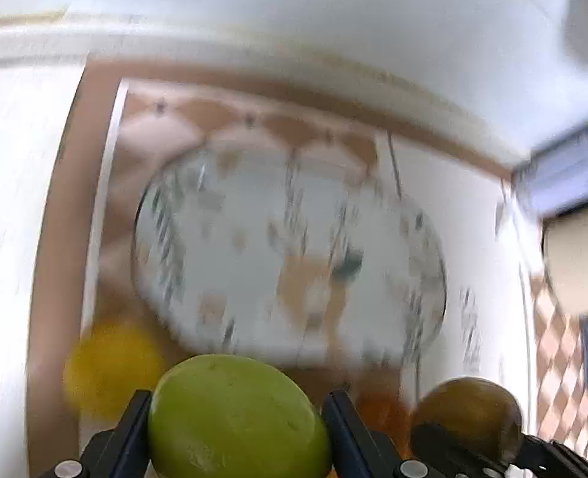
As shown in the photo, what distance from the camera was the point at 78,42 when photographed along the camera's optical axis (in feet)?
0.832

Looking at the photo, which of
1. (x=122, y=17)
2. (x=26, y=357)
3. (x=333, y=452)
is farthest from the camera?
(x=122, y=17)

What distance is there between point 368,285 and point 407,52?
8.81 inches

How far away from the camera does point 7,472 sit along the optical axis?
159 mm

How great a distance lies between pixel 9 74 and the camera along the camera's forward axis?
253 millimetres

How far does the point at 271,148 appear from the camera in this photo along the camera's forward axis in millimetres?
335

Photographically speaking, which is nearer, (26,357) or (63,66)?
(26,357)

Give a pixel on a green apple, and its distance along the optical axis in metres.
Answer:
[236, 443], 0.077 metres

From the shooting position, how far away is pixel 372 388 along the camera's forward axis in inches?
11.52

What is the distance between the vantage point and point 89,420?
0.655 feet

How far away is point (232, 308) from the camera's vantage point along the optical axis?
26.1 centimetres

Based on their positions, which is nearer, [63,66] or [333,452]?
[333,452]

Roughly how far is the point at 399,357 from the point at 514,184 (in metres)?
0.383

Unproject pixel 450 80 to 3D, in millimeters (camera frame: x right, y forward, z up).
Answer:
(170, 346, 172)

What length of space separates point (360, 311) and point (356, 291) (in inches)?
0.67

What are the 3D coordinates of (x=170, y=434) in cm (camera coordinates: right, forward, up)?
(-3.0, 8.0, -4.9)

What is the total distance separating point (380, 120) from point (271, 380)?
0.378 meters

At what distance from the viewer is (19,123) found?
0.817 feet
